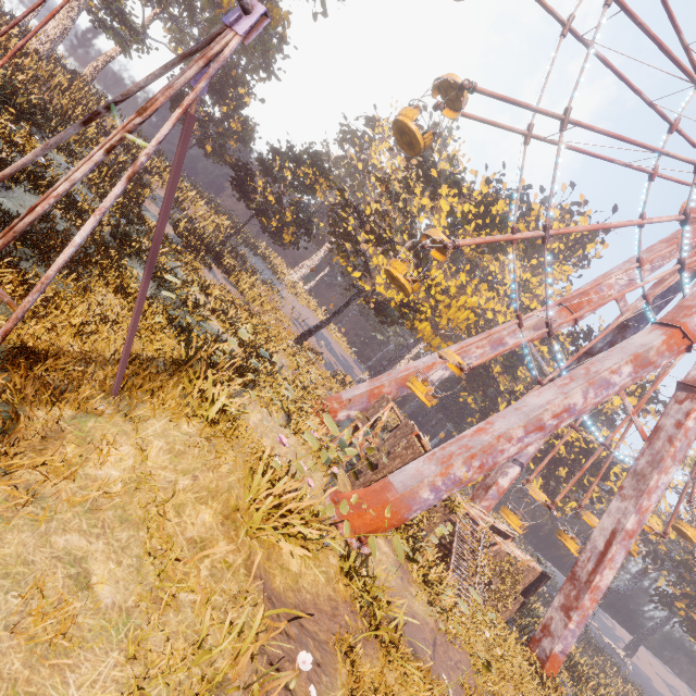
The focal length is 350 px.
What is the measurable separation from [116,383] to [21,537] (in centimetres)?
327

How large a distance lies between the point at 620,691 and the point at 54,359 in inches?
2357

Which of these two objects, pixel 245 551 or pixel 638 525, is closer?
pixel 245 551

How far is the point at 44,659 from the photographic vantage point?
3457 mm

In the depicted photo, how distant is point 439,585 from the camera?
1280 centimetres

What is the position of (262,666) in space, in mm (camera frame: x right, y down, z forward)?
(-1179, 4392, 4805)

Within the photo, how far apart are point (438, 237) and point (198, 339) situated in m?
10.3

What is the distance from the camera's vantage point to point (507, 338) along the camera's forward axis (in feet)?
66.7

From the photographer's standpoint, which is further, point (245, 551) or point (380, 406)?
point (380, 406)

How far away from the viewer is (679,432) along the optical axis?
658 inches

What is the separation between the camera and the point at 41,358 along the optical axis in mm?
6578

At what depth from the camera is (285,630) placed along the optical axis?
5.85m

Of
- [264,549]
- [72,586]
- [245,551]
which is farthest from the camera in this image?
[264,549]

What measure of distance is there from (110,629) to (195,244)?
997 inches

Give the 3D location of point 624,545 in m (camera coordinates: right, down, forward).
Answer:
(13.50, 9.62, 16.97)

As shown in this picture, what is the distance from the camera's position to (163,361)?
341 inches

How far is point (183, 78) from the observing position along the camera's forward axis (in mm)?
3932

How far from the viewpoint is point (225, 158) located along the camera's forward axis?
113 ft

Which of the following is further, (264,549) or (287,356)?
(287,356)

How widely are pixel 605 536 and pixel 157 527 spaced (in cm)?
2089

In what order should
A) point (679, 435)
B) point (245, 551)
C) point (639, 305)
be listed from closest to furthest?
1. point (245, 551)
2. point (679, 435)
3. point (639, 305)

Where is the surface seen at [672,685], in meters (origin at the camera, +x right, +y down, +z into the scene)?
(65.18, 67.80, 69.88)

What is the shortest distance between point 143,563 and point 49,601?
1.54 meters
